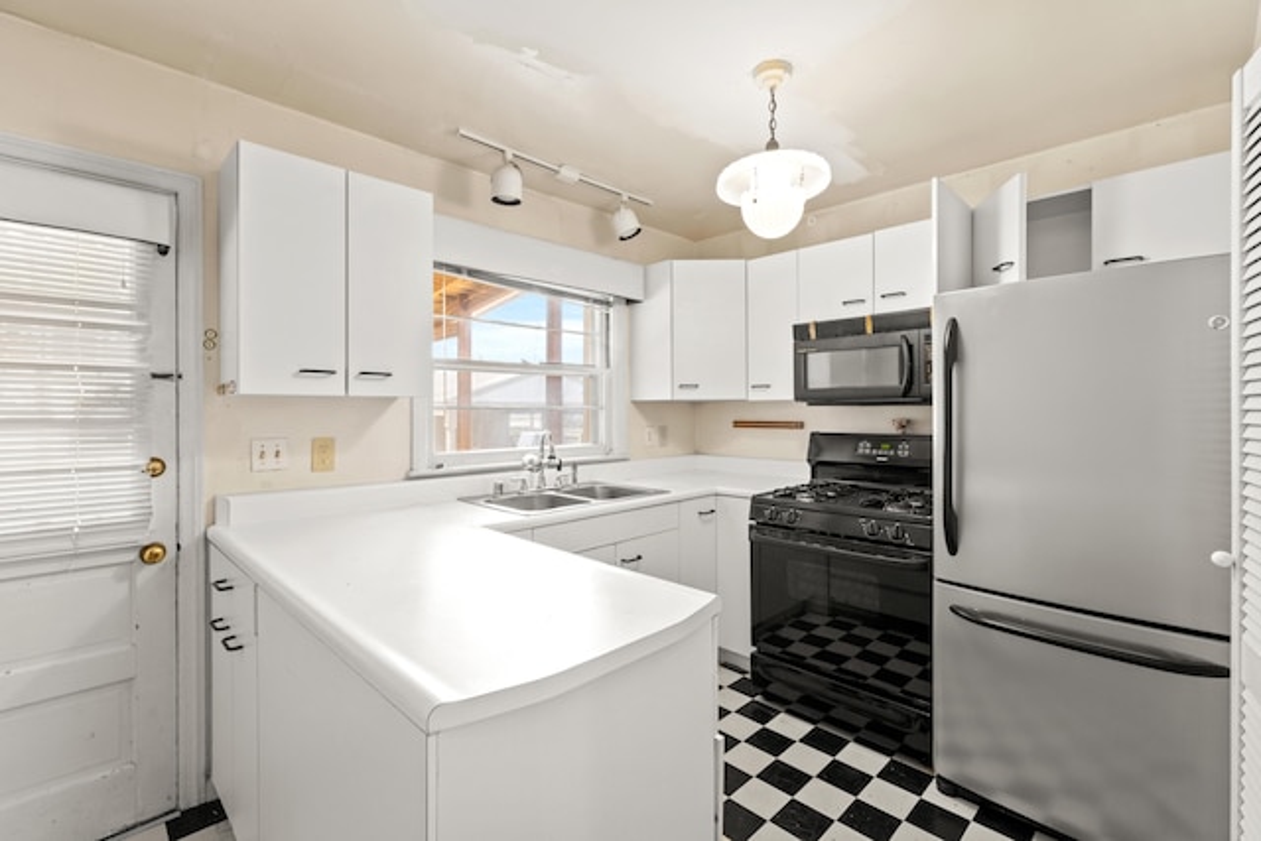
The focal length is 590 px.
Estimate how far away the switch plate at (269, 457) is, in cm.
204.1
